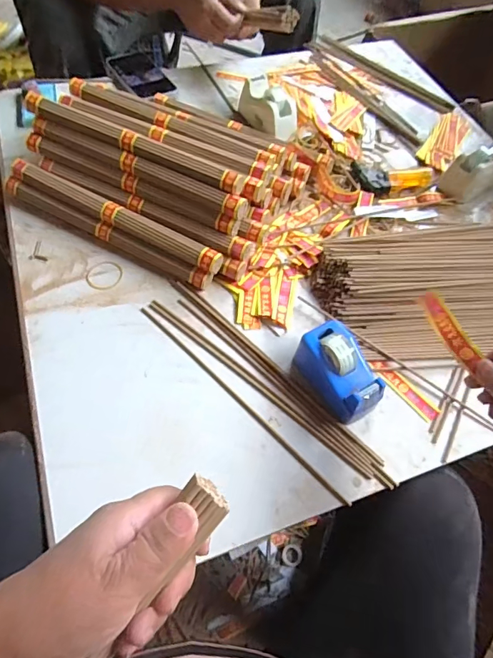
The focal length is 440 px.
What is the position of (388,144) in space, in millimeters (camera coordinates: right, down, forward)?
(237, -308, 741)

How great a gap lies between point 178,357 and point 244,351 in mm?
77

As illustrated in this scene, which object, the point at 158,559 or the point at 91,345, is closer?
the point at 158,559

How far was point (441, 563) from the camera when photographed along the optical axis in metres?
0.411

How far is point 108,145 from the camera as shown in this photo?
618 mm

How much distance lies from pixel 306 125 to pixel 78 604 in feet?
2.333

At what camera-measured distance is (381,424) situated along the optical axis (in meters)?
0.479

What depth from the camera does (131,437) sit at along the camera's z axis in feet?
1.492

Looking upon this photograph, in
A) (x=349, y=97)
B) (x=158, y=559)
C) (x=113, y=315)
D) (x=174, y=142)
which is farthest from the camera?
(x=349, y=97)

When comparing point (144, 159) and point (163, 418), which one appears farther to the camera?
point (144, 159)

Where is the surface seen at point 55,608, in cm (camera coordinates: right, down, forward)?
(-8.4, 12.3, 19.5)

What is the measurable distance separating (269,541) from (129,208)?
2.003ft

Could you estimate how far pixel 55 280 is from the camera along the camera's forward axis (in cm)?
55.2

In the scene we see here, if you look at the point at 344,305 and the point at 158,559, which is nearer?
the point at 158,559

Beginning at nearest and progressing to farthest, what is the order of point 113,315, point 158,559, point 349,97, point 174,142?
1. point 158,559
2. point 113,315
3. point 174,142
4. point 349,97

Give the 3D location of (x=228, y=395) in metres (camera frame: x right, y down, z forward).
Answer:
(-0.019, 0.073, 0.483)

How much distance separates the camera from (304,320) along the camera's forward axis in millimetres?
542

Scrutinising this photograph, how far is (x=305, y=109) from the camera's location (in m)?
0.740

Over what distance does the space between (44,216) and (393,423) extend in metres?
0.515

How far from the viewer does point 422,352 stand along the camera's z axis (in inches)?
20.33

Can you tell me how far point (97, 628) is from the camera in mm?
199

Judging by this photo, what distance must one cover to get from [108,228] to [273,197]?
0.216m

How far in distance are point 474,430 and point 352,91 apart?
0.636 metres
